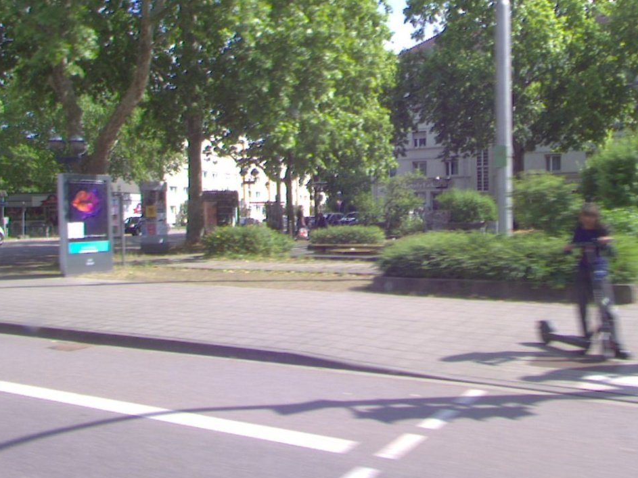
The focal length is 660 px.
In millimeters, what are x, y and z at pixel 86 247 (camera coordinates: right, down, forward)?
(-5641, 202, 16734)

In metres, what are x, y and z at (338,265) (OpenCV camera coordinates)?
(0.56, 0.68, 17.98)

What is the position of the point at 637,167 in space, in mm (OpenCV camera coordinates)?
(7844, -1684, 15766)

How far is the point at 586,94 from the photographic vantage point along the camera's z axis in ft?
131

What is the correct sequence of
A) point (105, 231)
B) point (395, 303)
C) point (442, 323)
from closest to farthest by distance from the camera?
1. point (442, 323)
2. point (395, 303)
3. point (105, 231)

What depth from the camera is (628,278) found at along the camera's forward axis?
32.8ft

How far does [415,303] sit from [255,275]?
21.5 feet

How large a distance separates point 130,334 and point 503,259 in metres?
6.02

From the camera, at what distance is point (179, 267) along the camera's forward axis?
18.8 metres

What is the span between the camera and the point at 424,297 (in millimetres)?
11630

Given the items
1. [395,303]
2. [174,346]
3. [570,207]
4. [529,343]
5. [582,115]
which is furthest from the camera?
[582,115]

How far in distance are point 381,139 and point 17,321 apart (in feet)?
74.3

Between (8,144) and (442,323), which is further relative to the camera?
(8,144)

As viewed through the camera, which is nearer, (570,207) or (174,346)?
(174,346)

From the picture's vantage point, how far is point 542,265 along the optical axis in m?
10.6

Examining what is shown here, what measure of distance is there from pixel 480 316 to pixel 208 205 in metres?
28.2

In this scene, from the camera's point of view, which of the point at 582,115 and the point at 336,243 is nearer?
the point at 336,243

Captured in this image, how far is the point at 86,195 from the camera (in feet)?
54.9

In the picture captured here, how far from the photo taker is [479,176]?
66.3m

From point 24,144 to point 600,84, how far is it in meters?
48.8

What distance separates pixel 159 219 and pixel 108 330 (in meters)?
18.0

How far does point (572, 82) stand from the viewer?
128 feet

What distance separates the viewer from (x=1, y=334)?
10.2 m
